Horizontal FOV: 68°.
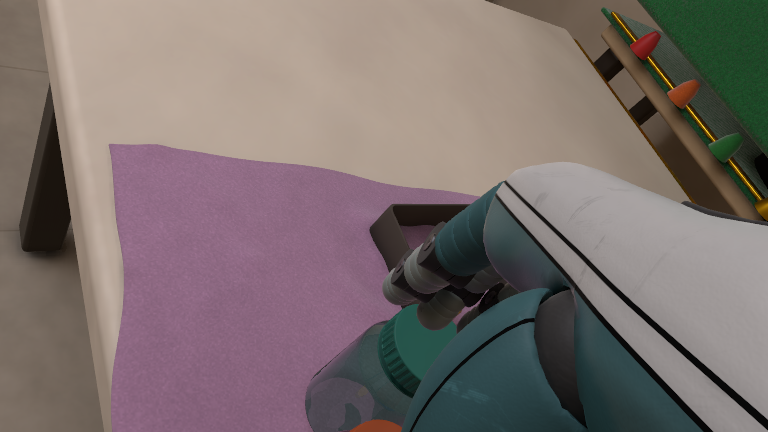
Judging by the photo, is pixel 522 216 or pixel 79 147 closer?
pixel 522 216

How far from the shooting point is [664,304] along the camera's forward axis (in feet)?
0.224

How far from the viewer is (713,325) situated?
0.204 feet

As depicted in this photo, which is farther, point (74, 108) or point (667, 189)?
point (667, 189)

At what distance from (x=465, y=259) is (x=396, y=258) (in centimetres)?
38.1

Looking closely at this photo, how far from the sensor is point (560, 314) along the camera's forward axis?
0.285 ft

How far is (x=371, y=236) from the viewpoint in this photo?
0.572m

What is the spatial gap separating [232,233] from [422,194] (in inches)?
9.88

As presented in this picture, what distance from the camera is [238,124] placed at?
570 mm

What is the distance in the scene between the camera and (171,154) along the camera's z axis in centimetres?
50.1

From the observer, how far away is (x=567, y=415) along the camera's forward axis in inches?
3.25

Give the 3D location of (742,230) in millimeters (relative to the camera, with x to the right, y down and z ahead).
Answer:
(46, 2, 73)

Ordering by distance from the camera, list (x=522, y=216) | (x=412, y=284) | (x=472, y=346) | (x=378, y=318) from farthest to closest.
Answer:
1. (x=378, y=318)
2. (x=412, y=284)
3. (x=522, y=216)
4. (x=472, y=346)

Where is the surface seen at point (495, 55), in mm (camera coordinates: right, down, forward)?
(199, -287, 1025)

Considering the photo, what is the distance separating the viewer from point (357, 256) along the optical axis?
552mm

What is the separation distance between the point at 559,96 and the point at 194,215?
0.804 meters

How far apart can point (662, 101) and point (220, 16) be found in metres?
1.015

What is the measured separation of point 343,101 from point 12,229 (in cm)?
81.6

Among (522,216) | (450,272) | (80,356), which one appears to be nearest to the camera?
(522,216)

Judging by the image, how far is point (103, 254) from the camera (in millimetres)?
418

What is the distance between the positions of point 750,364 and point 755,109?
1234 mm

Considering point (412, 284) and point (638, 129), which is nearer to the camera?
point (412, 284)

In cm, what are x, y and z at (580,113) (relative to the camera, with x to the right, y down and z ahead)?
(37.2, -19.4, 108.5)
